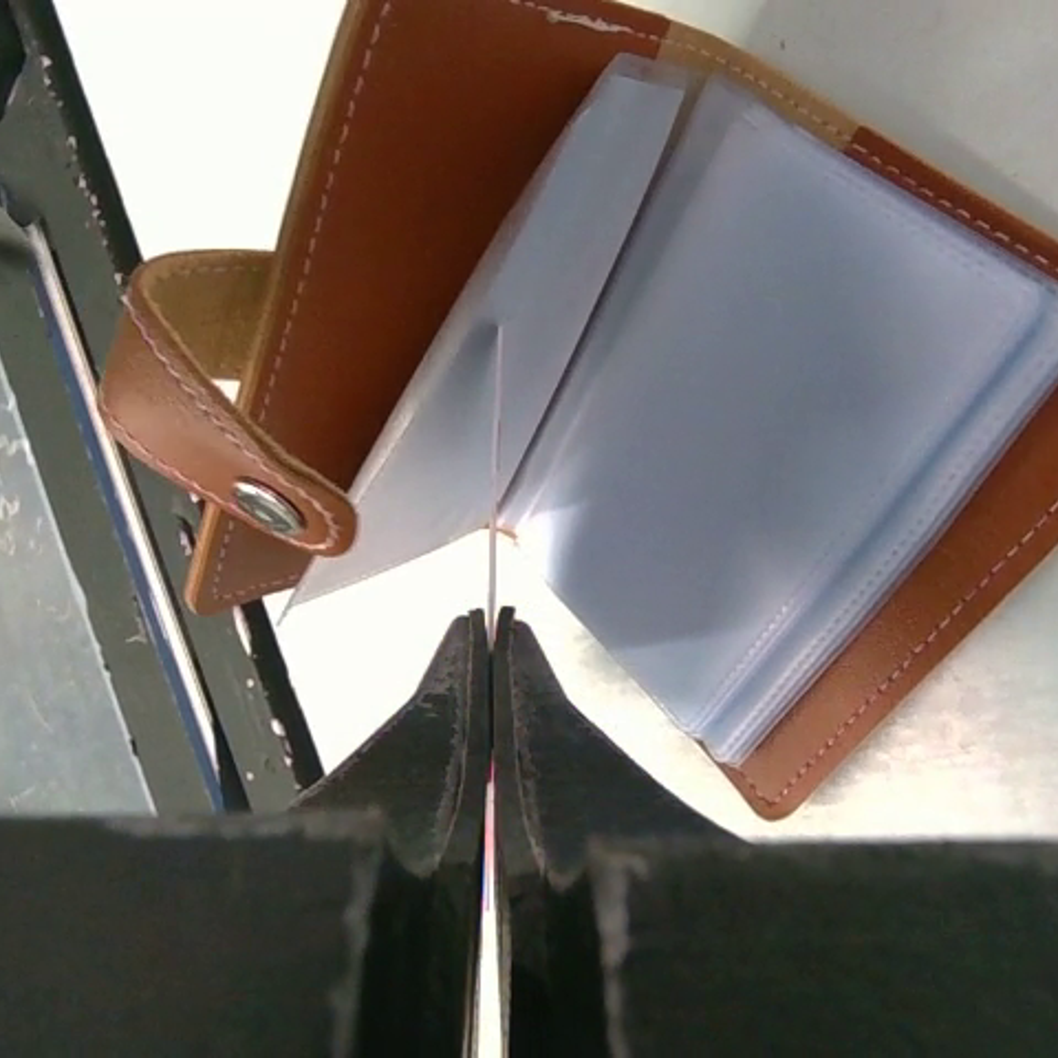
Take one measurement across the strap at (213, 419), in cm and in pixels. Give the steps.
True span ≈ 3.7 cm
Opposite edges: (162, 256), (246, 520)
Span in pixels = √((246 − 162)² + (520 − 256)²) = 277 px
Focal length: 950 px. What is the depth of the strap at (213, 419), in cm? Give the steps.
Distance = focal length × true span / span in pixels = 950 × 3.7 / 277 = 12.7 cm
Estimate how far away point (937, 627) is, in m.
0.145
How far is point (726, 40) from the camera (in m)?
0.147
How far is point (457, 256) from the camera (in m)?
0.137
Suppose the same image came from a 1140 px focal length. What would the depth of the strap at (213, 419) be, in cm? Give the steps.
Distance = focal length × true span / span in pixels = 1140 × 3.7 / 277 = 15.2 cm
